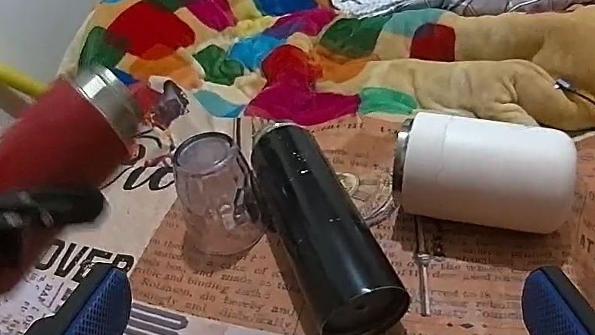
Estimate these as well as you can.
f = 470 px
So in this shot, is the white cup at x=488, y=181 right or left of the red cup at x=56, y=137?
right
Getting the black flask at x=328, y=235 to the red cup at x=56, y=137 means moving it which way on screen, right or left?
left
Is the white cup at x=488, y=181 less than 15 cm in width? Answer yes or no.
Yes
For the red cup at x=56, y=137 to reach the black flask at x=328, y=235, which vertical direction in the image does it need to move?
down
